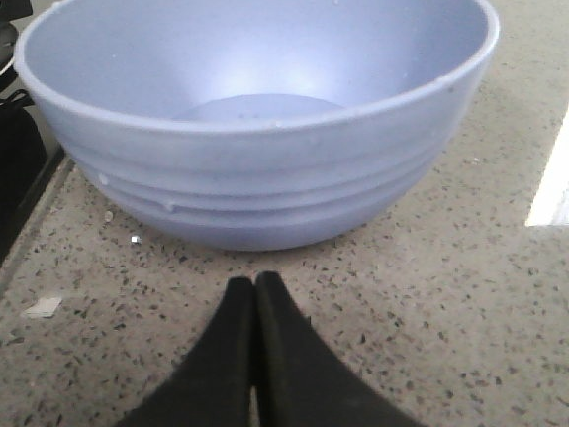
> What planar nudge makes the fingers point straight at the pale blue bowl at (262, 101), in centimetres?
0.5cm right and 2.3cm up
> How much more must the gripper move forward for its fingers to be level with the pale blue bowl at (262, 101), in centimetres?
13.8cm
